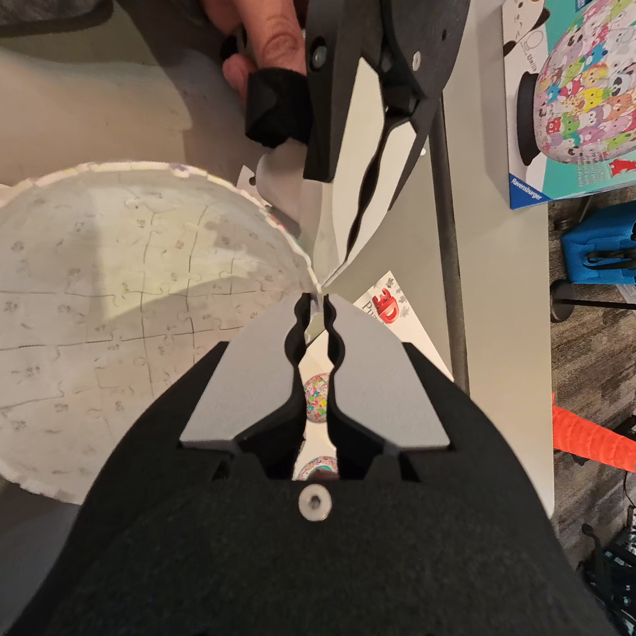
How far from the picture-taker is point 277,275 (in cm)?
14.0

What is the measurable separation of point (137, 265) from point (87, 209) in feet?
0.115

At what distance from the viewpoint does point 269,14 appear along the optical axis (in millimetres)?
104

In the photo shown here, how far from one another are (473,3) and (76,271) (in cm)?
38.8

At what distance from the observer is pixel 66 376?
4.35 inches

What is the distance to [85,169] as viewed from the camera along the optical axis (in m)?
0.077

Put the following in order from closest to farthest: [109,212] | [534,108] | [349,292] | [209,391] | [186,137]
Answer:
[209,391] < [109,212] < [186,137] < [349,292] < [534,108]

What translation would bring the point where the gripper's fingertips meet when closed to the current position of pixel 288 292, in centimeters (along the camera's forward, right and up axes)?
(0.0, -1.5, 0.3)

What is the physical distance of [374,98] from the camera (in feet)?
0.345

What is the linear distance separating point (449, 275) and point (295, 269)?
208mm

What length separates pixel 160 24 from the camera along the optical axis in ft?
0.519

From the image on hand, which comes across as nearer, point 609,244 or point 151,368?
point 151,368

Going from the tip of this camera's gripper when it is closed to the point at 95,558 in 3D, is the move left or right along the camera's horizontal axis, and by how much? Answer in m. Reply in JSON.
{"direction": "left", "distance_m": 0.037}

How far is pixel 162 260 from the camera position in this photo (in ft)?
0.427

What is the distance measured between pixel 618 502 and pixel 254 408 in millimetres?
3508

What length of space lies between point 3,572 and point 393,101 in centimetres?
33.7

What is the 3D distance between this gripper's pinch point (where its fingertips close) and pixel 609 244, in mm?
1845

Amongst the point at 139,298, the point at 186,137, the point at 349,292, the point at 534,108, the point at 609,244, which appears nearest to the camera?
the point at 139,298

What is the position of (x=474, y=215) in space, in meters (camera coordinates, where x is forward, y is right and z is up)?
(0.277, 0.163, 0.107)

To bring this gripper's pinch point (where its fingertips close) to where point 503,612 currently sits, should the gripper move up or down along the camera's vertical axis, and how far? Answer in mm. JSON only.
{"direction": "down", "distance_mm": 52}

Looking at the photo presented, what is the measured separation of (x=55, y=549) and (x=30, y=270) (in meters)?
0.186

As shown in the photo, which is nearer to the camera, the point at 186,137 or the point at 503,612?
the point at 503,612

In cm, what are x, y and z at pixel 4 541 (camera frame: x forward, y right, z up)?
(15.6, -18.3, -13.0)

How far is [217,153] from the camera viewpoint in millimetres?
178

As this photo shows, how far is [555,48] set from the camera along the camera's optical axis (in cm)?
23.3

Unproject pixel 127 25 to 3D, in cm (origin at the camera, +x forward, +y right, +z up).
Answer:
(15.2, -10.9, 16.7)

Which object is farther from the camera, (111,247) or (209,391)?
(111,247)
